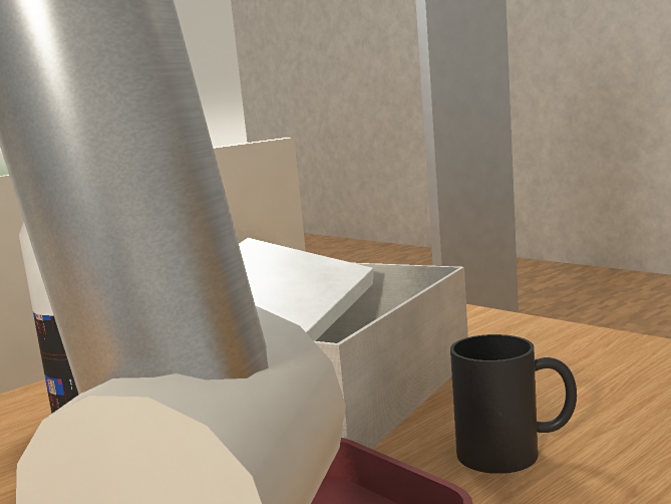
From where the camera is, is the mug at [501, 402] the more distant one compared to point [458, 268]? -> no
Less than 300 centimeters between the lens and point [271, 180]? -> yes
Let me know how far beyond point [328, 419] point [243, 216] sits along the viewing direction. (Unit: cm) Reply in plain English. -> About 102.7 centimeters further away.
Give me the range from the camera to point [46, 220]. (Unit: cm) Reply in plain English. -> It's roughly 28.8 centimeters from the lens.
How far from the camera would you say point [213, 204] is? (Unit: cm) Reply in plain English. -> 30.7 centimeters or so.
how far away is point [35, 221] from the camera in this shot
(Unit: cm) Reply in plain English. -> It's 29.2 centimeters away.
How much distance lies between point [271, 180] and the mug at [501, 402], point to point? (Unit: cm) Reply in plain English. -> About 85.1 centimeters.
